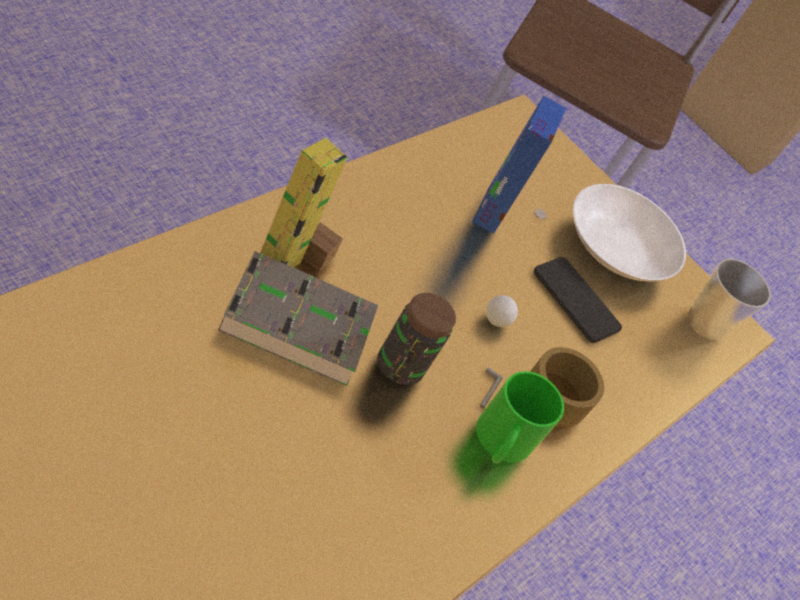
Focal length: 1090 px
> Q: distance between the phone at (577, 299) and the spot at pixel (427, 328) in cm? Roughly is fine.
Straight line: 36 centimeters.
> Range to the hex key at (492, 387) in cm? Roughly is fine.
About 140 centimeters.
> Estimate depth: the mug at (510, 427). Answer in cm. Roughly is fine.
Estimated at 130 centimeters.
